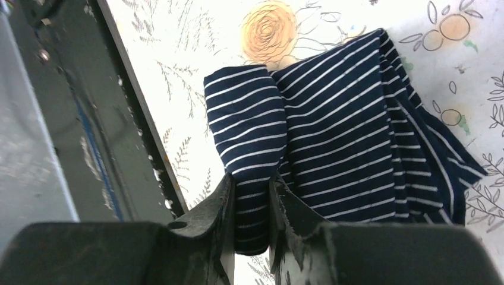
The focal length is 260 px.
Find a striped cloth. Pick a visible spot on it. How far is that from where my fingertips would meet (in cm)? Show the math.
Where the fingertips would meet: at (253, 177), depth ~ 14.9 cm
Striped cloth: at (324, 121), depth ~ 13.3 cm
Forward = object depth - fingertip depth = 13.3 - 14.9 = -1.6 cm
Right of the fingertips ~ 3.7 cm
Down from the fingertips ~ -3.1 cm
Distance = sqrt(forward**2 + right**2 + down**2) = sqrt((-1.6)**2 + 3.7**2 + (-3.1)**2) = 5.1 cm
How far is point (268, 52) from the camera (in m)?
0.16
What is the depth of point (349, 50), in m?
0.13
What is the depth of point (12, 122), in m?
0.30
